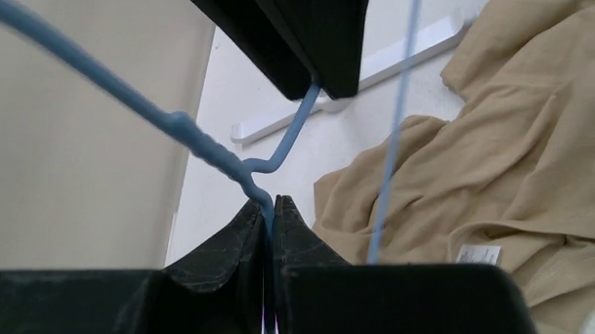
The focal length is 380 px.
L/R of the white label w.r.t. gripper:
right
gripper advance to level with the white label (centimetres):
5.8
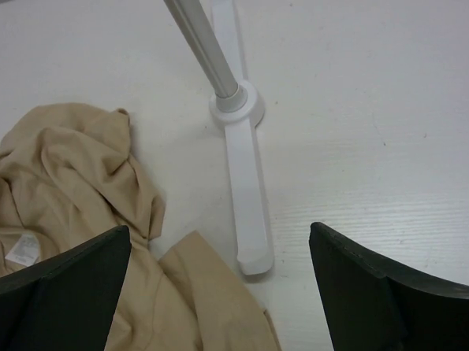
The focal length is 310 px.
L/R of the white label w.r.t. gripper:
left
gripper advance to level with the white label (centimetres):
8.6
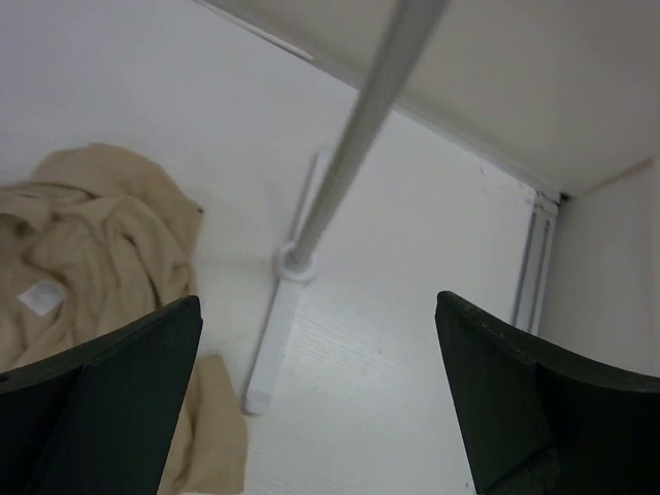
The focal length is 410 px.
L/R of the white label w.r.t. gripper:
left
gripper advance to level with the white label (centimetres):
15.6
